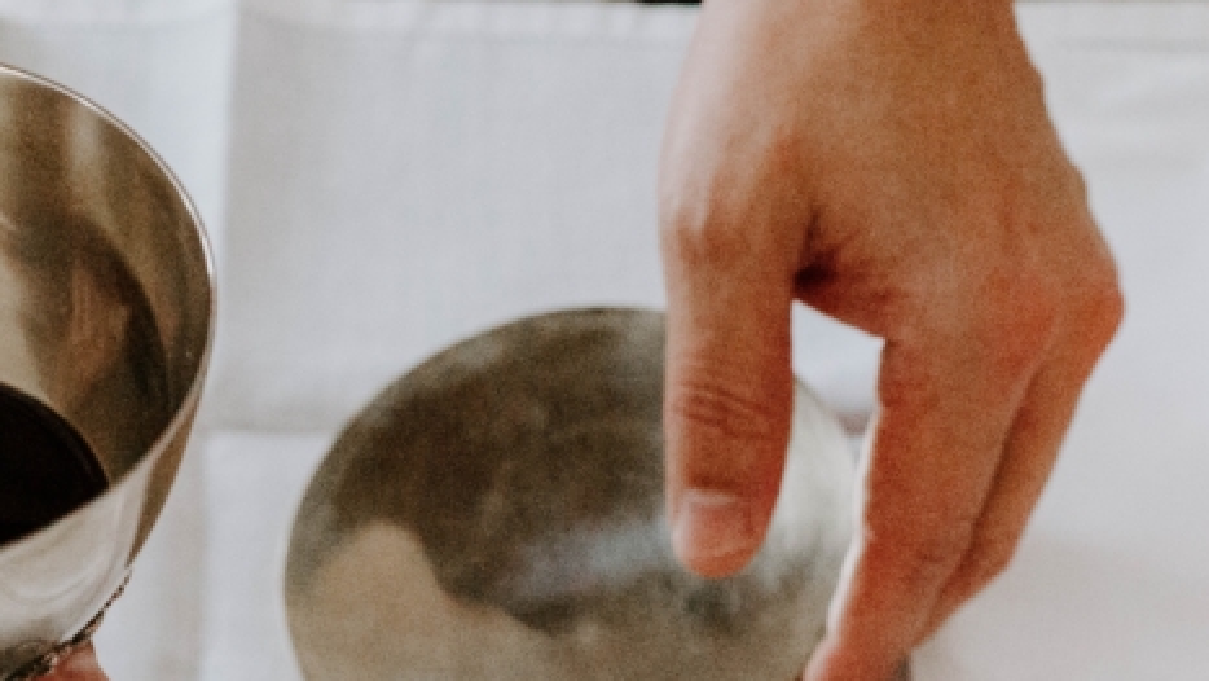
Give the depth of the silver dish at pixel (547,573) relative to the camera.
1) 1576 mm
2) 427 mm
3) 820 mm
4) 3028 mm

3

